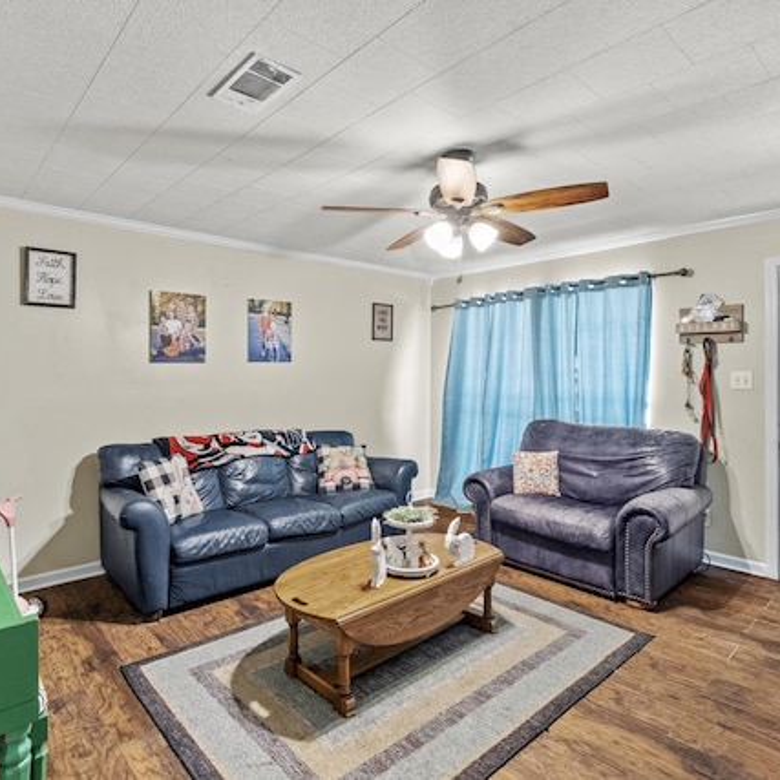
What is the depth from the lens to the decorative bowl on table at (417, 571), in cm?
253.1
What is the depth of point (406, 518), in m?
2.865
